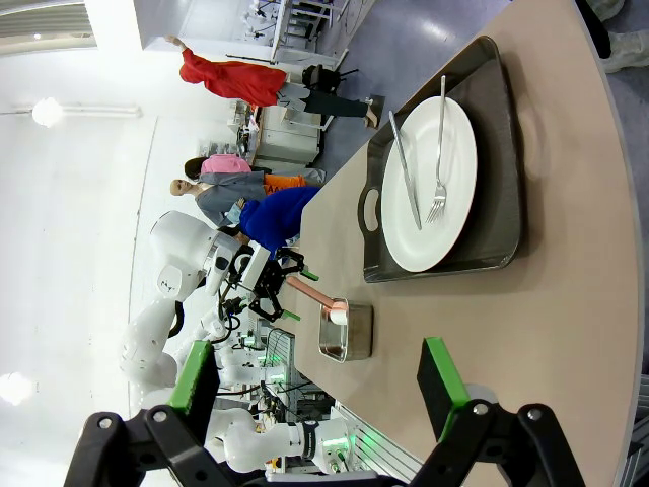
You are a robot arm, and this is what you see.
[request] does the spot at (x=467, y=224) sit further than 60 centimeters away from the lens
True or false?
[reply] false
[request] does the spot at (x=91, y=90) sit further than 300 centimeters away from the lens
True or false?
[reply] true
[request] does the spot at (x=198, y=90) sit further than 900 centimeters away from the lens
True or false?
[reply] false
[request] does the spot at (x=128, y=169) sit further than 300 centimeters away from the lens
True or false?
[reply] true
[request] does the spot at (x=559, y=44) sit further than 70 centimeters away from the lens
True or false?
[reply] false
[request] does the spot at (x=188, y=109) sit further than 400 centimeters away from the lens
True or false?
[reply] true
